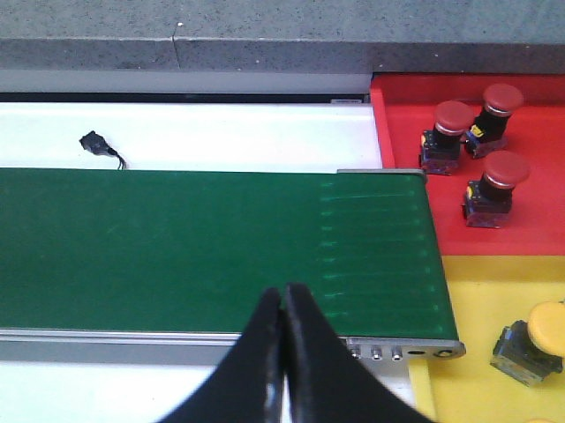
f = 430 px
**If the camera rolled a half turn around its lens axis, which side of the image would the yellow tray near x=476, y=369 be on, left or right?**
Left.

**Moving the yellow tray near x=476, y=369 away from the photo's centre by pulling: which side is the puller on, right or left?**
Right.

